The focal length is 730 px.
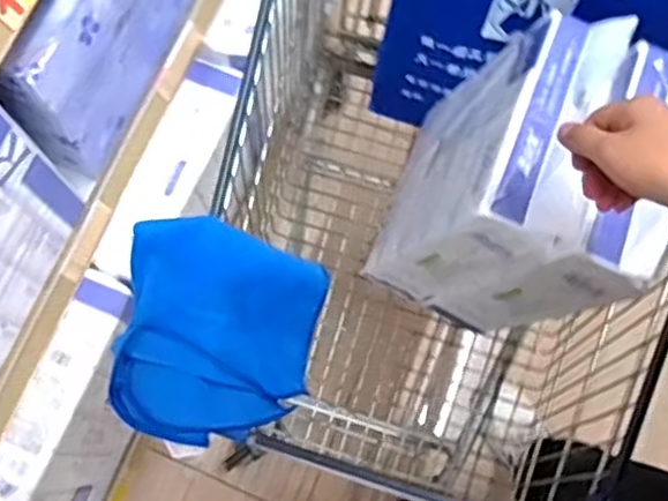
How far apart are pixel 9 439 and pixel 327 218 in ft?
1.681

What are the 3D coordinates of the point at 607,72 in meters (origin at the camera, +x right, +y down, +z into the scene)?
(0.268, -0.175, 0.733)

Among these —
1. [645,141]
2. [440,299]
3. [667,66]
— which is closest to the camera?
[645,141]

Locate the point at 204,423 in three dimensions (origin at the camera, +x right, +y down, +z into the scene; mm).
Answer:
(-110, 147, 619)

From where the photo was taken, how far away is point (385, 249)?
89.7cm

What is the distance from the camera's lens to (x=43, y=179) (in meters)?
0.786

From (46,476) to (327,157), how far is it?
22.60 inches

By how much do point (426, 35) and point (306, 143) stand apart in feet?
0.790

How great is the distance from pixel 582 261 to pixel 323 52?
580 mm

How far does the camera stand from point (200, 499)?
1358 millimetres

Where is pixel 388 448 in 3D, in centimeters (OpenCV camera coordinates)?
(6.7, 24.5, 91.1)

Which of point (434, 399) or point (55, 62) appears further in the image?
point (434, 399)

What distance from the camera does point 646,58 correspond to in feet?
2.471

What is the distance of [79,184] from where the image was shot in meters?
0.911

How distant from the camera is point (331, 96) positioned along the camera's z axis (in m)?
1.065

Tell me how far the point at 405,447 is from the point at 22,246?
516 millimetres

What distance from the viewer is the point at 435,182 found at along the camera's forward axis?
84.3 cm

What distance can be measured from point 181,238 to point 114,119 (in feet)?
1.155

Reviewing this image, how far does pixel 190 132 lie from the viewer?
3.476ft

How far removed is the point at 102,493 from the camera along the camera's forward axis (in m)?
1.197

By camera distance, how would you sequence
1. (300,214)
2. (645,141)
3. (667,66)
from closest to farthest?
(645,141)
(667,66)
(300,214)

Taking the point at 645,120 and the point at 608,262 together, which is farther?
the point at 608,262
